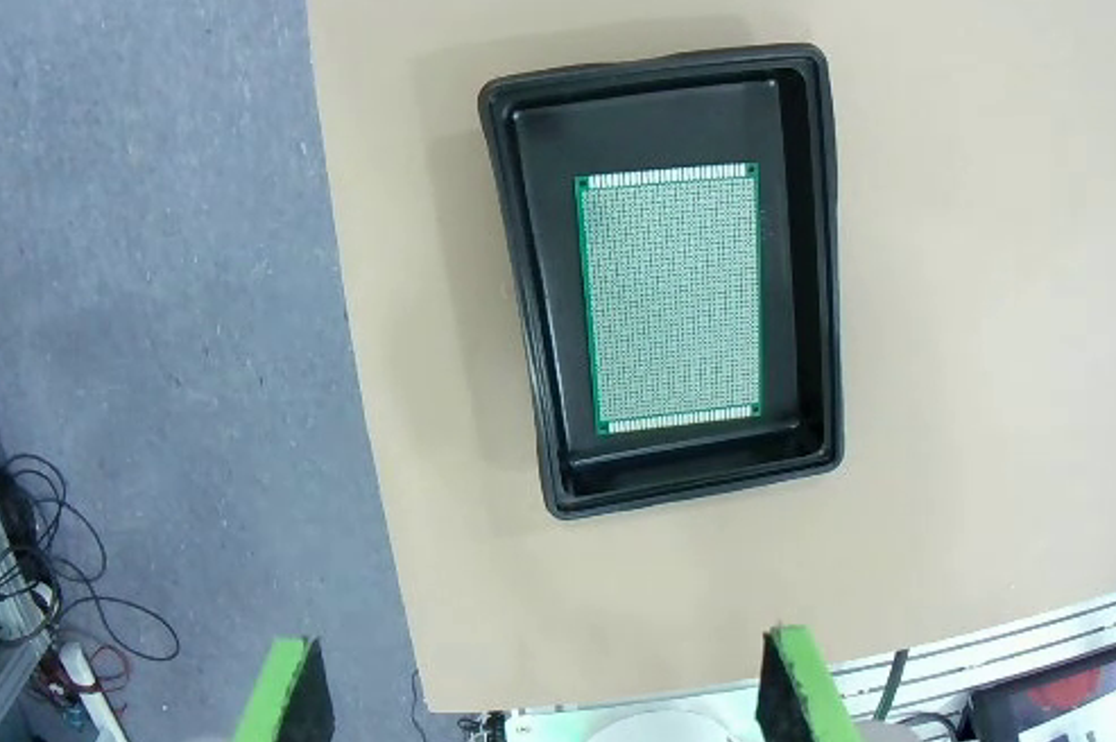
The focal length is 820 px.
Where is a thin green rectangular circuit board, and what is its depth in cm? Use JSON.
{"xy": [673, 299], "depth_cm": 35.6}
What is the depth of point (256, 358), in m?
1.260
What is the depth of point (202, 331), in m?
1.238
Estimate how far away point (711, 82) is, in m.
0.312
